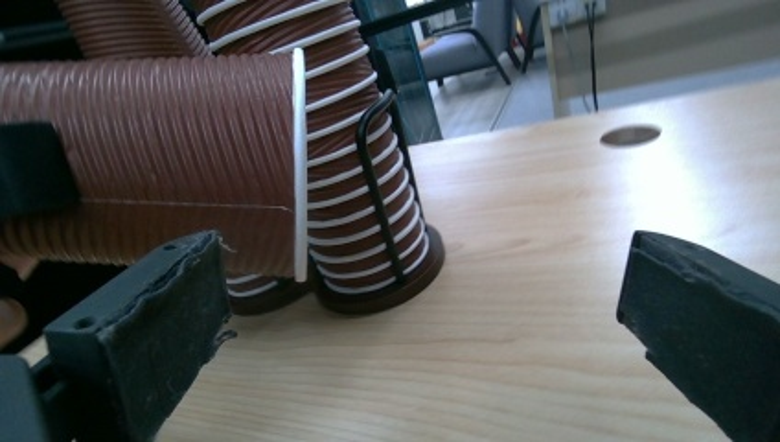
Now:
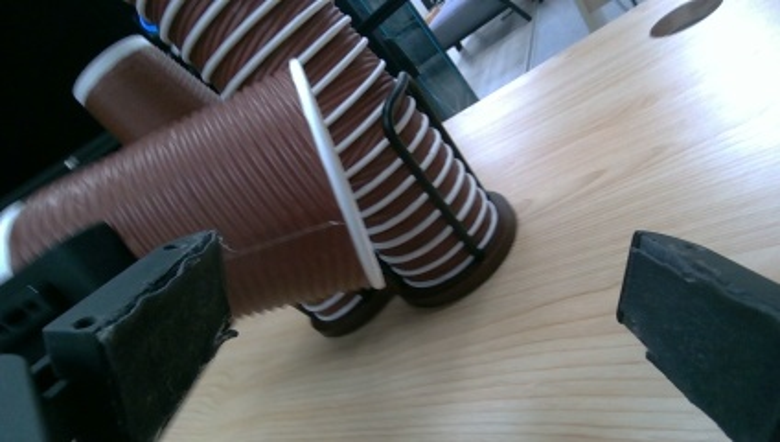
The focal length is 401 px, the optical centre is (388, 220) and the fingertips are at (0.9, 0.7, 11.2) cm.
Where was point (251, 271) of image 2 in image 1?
[186, 224]
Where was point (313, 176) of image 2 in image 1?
[280, 160]
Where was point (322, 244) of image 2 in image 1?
[265, 223]
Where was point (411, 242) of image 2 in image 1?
[343, 246]
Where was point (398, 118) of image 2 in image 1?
[372, 130]
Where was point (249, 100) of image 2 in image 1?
[244, 67]
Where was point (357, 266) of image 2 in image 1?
[290, 254]
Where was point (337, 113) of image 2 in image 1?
[318, 104]
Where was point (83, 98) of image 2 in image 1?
out of view
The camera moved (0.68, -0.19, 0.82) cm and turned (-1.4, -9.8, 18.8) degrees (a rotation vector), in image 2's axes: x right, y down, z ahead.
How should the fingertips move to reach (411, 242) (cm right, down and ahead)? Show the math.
In image 1: (343, 246)
Lens distortion: small
Without the rotation = (343, 246) rotated by (1.4, 9.8, -18.8) degrees = (420, 238)
Disparity in x = 420 - 411 = 9 px, too small to triangulate
Depth ≈ 25.3 cm
Right of the camera = (x - centre x) × depth / focal length = (411 - 388) × 25.3 / 401 = 1.5 cm
Down from the camera = (y - centre y) × depth / focal length = (242 - 220) × 25.3 / 401 = 1.4 cm
From the fingertips = (right, down, depth) - fingertips = (1.5, 1.4, 25.3) - (0.9, 0.7, 11.2) = (0.6, 0.7, 14.1) cm
Between the fingers? no
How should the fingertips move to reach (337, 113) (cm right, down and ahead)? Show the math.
In image 1: (318, 104)
Lens distortion: small
Without the rotation = (318, 104) rotated by (1.4, 9.8, -18.8) degrees = (351, 114)
Disparity in x = 351 - 337 = 14 px
Pixels from centre = 351 - 388 = -37 px
Depth = (focal length × move right - pixels from centre × move ahead) / disparity = (401 × 0.68 - (-37) × 0.82) / 14 = (272.68 - (-30.34)) / 14 = 303.02 / 14 = 21.6 cm
Right of the camera = (x - centre x) × depth / focal length = (337 - 388) × 21.6 / 401 = -2.7 cm
Down from the camera = (y - centre y) × depth / focal length = (113 - 220) × 21.6 / 401 = -5.8 cm
From the fingertips = (right, down, depth) - fingertips = (-2.7, -5.8, 21.6) - (0.9, 0.7, 11.2) = (-3.6, -6.5, 10.4) cm
Between the fingers? no
